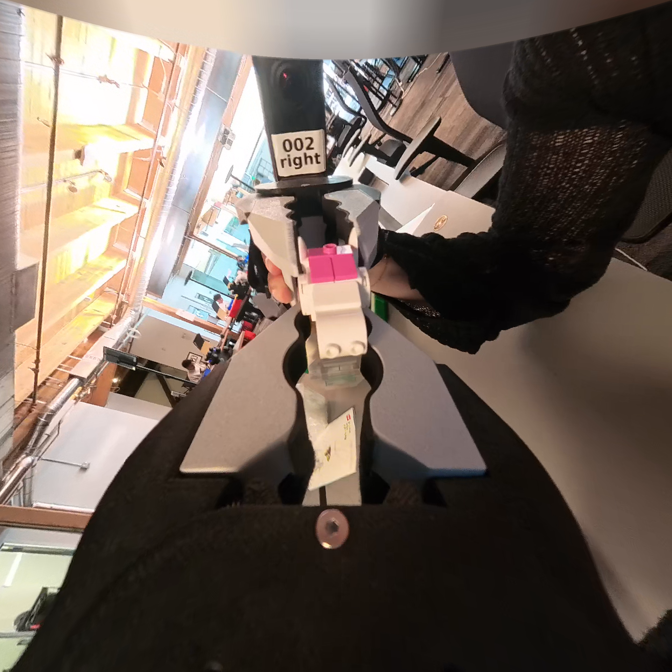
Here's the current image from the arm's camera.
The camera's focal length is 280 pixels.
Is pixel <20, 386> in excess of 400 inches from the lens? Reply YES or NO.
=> NO.
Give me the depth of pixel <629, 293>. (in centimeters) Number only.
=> 27.3
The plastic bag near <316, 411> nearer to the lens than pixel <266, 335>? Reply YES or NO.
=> NO.
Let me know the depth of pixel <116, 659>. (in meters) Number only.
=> 0.037
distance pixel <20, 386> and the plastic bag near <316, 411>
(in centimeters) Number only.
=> 581.6
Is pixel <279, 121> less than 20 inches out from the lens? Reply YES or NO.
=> YES.
